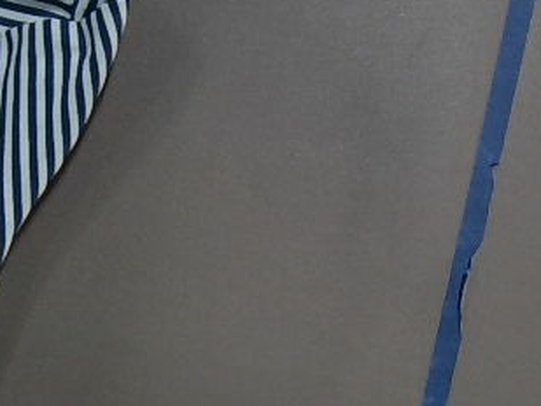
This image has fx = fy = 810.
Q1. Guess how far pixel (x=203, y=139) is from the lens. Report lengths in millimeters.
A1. 318

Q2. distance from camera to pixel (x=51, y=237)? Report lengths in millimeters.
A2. 311

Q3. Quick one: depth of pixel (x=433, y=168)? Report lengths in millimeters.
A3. 321

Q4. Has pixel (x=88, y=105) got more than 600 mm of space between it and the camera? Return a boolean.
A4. False

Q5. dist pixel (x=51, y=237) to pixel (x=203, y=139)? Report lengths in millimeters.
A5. 69

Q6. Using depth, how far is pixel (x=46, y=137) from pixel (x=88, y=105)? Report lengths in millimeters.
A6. 19

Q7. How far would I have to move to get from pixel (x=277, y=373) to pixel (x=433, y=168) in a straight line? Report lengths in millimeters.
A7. 101

